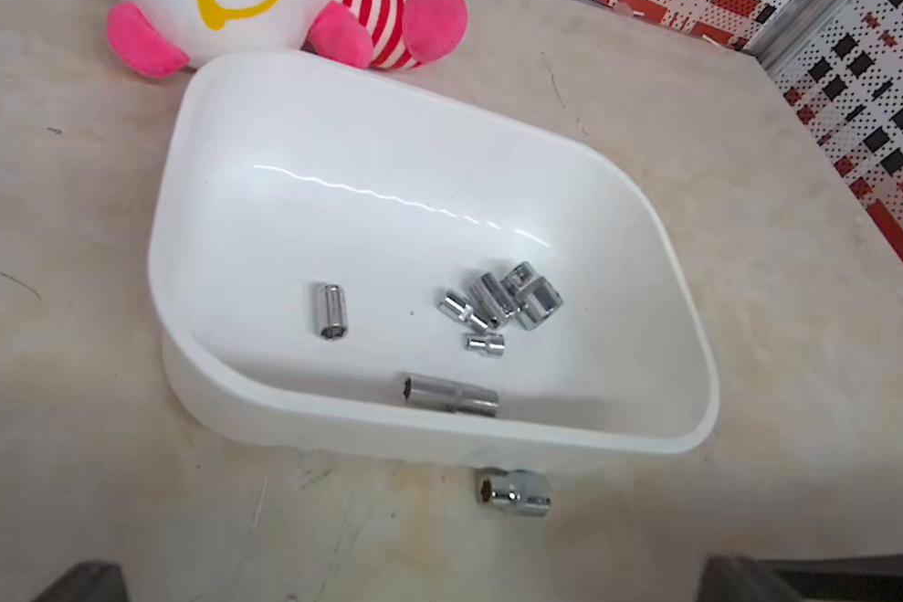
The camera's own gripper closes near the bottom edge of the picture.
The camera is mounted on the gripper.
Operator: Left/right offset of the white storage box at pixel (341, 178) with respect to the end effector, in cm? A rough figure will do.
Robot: 4 cm to the left
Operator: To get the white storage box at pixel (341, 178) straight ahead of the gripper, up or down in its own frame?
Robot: down
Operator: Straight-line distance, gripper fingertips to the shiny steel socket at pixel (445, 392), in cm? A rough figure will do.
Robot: 20 cm
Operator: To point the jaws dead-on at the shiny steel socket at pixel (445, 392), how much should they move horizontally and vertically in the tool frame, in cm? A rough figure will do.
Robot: 2 cm to the right, then 10 cm down
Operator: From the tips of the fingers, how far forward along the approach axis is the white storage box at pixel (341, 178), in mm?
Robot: 249 mm
